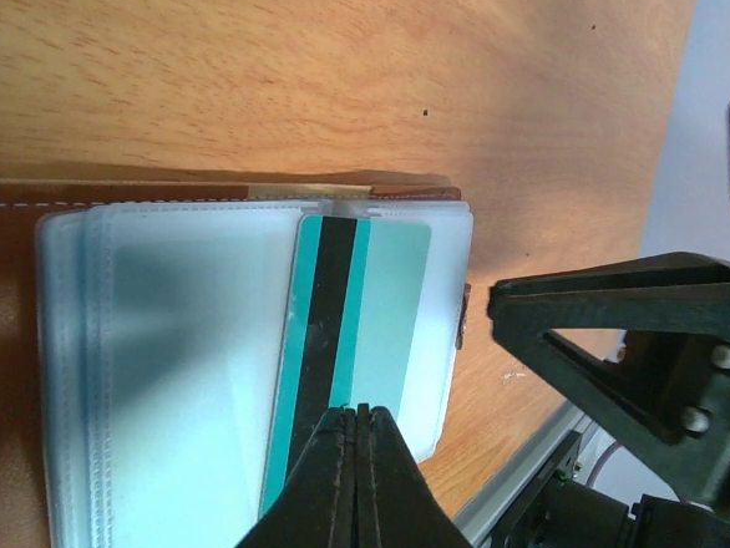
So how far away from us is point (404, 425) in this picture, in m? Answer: 0.174 m
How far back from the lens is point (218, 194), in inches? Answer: 4.3 in
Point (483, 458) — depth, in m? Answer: 0.304 m
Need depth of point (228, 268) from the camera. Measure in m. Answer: 0.101 m
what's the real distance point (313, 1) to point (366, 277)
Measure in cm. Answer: 7.2 cm
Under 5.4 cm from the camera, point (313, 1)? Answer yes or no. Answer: no
